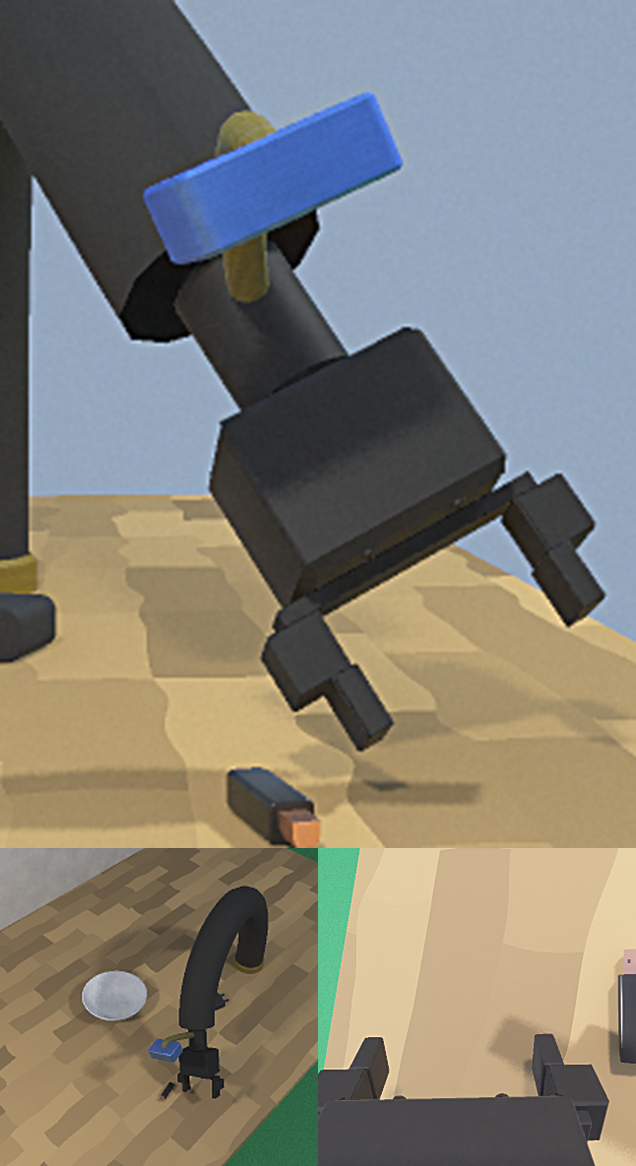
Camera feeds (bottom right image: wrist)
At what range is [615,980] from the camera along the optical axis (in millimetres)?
157

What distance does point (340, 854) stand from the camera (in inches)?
58.98

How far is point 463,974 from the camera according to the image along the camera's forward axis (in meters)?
0.196

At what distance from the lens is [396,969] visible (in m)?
0.219

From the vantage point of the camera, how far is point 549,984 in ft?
0.564

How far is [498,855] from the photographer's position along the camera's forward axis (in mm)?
182
